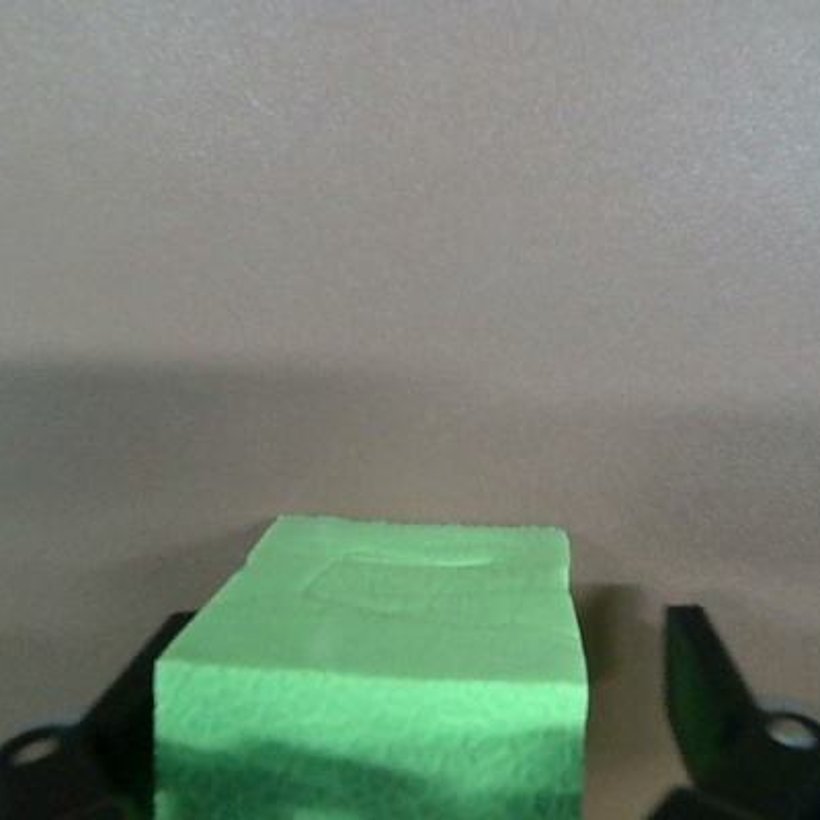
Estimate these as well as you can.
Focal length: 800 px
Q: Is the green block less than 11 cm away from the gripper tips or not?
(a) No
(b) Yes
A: b
